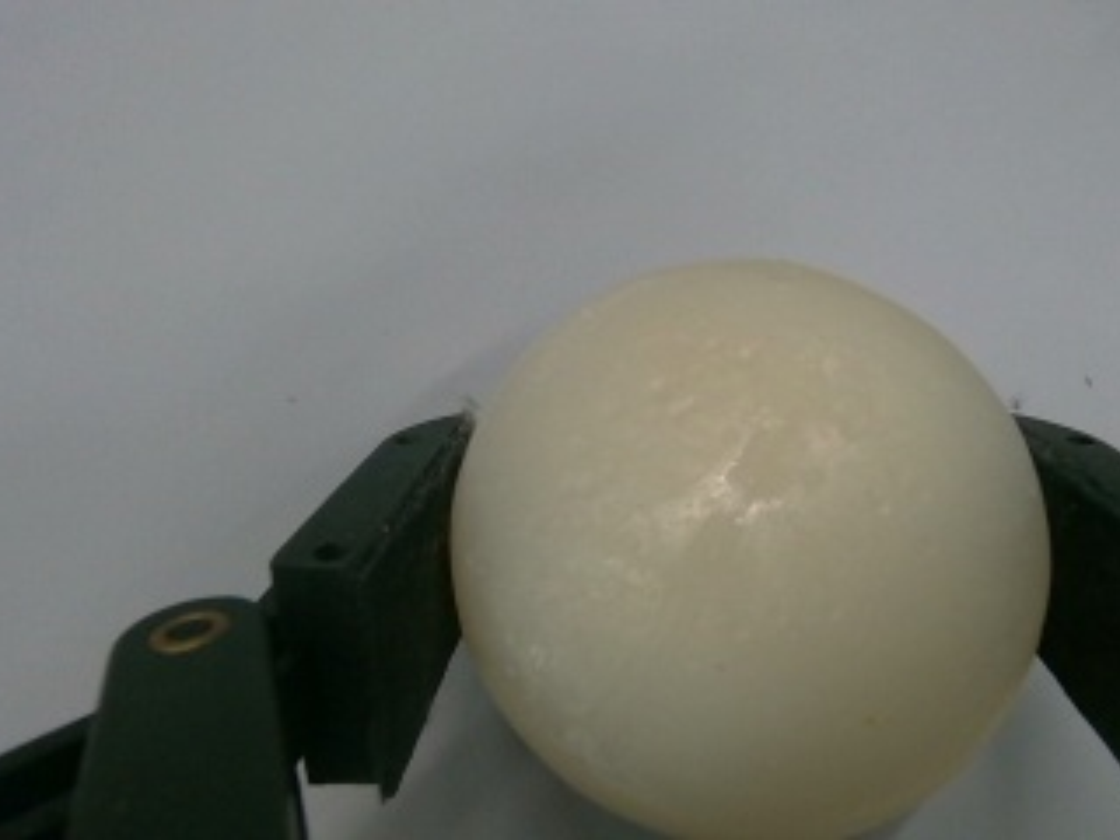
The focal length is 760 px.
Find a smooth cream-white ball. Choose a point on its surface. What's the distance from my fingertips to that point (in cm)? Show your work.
Where the fingertips would meet: pixel (716, 470), depth ≈ 11.4 cm
Smooth cream-white ball: pixel (750, 533), depth ≈ 7.1 cm
Forward = object depth - fingertip depth = 7.1 - 11.4 = -4.3 cm
Right of the fingertips ≈ 0.0 cm
Down from the fingertips ≈ 0.3 cm
Total distance = √(forward² + right² + down²) = √((-4.3)² + 0.0² + 0.3²) = 4.3 cm
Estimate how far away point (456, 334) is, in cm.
12.8
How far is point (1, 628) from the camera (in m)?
0.11
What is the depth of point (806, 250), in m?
0.14
